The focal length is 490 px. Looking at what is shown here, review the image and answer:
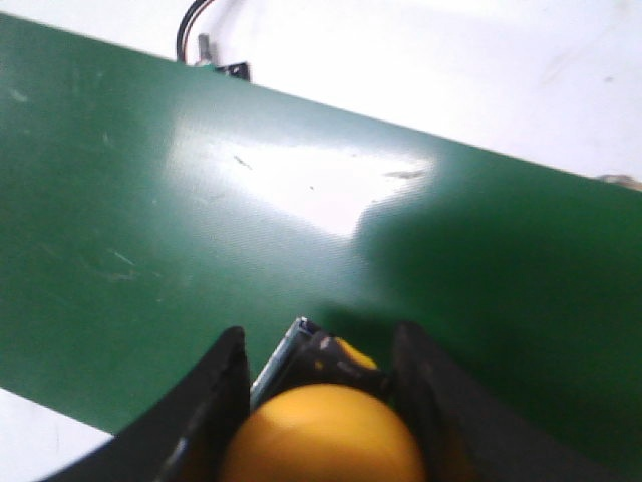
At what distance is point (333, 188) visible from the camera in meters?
0.186

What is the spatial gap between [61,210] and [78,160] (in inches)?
0.87

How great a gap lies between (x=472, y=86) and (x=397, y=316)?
13.1 cm

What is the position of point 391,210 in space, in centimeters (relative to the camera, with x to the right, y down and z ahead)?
(2.7, -0.7, 18.2)

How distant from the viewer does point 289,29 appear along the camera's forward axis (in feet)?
0.865

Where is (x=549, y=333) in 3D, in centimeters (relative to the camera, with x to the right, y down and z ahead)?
(8.0, 3.6, 17.3)

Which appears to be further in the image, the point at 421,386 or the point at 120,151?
the point at 120,151

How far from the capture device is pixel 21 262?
210 millimetres

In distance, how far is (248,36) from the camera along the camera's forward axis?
267 millimetres

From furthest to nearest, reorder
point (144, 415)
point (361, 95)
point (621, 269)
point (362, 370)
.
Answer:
point (361, 95) → point (621, 269) → point (362, 370) → point (144, 415)

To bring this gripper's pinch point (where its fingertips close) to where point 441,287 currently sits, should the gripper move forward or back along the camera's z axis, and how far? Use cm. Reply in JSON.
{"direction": "forward", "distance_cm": 6.3}

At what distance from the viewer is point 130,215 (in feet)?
0.658

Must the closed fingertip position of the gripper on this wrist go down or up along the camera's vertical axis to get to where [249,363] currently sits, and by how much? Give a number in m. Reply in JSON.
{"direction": "down", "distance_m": 0.020}

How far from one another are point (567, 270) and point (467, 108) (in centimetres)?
10.6

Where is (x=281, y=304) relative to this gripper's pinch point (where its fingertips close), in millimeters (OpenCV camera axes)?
(-17, -3, 73)

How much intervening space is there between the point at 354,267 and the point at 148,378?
0.094 m

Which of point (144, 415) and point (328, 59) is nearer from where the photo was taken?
point (144, 415)

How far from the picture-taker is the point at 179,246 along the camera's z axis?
0.646 ft

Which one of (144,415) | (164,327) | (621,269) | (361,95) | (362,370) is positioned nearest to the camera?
(144,415)

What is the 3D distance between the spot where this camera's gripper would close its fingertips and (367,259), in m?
0.072

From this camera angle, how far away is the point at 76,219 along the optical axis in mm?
205

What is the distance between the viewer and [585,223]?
0.560 ft

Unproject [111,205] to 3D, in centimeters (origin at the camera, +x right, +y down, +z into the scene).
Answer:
(-8.4, -1.0, 20.2)

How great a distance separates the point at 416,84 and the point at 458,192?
9.5 cm

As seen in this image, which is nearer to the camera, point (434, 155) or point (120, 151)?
point (434, 155)

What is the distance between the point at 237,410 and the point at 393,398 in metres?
0.038

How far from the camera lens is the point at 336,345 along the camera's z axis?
0.117m
